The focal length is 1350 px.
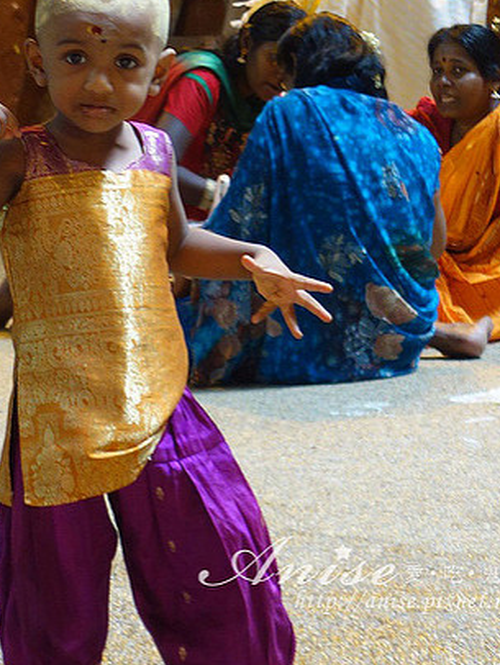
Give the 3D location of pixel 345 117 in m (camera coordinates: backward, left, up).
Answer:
(-3.87, -0.28, 0.62)

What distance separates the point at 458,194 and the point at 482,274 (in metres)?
0.29

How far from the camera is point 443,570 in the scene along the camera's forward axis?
7.42 ft

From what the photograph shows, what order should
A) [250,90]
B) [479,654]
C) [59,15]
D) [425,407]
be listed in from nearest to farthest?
[59,15] → [479,654] → [425,407] → [250,90]

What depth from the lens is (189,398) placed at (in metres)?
1.71

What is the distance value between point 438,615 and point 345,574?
0.73 feet

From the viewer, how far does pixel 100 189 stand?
1.63 metres

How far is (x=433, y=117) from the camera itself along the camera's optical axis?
492cm

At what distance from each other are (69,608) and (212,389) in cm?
233

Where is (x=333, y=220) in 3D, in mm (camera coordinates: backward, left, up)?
(-3903, -243, 326)

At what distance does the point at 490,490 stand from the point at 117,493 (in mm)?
1258

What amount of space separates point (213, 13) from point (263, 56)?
187 inches

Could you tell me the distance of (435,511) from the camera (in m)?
2.59

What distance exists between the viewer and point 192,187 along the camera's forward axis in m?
4.23

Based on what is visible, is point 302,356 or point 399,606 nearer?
point 399,606

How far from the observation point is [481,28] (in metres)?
4.59

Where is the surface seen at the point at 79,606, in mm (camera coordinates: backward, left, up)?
(-1629, 205, -329)

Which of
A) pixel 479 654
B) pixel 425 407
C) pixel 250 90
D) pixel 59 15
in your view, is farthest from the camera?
pixel 250 90

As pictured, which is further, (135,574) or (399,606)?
(399,606)

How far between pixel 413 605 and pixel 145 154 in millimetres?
868

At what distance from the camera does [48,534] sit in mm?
1618

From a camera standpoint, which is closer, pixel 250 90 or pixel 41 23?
pixel 41 23

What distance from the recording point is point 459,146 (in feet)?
15.2
